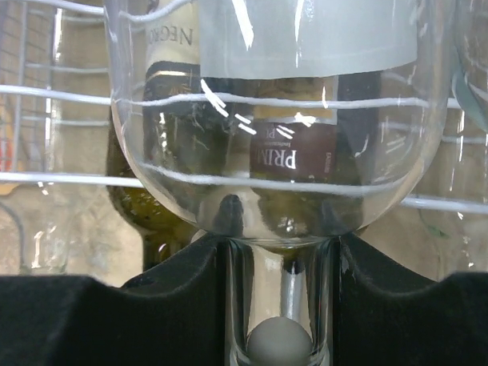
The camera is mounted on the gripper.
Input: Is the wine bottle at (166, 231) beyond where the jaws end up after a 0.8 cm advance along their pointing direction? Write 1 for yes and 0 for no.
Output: 1
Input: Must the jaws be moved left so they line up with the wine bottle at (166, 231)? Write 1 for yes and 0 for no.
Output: 1
